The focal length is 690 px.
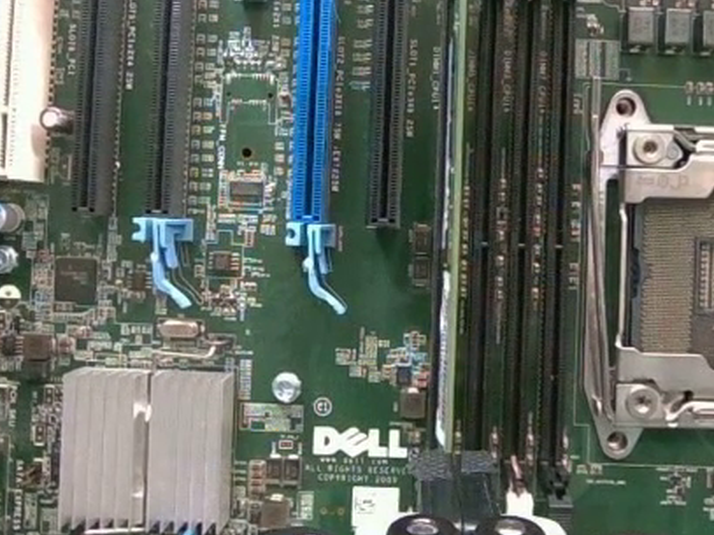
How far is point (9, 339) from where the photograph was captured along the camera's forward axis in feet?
0.684

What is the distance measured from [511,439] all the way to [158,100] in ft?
0.447

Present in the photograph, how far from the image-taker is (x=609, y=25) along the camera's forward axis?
189 millimetres

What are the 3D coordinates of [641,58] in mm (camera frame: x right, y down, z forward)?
(82, -60, 189)

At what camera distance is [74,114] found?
19.9 cm

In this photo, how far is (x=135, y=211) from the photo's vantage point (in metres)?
0.204

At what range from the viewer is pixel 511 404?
0.194m

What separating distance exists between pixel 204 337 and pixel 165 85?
7.2 cm

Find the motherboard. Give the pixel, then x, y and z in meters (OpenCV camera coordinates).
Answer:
(281,367), at (-0.021, 0.028, 0.202)

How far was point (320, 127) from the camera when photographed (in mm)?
190

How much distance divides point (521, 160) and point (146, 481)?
0.451 feet

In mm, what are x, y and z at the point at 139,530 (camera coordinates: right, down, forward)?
(-60, 72, 202)

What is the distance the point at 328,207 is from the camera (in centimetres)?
19.9

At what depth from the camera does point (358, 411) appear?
20.1cm

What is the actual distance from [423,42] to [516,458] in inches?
4.76
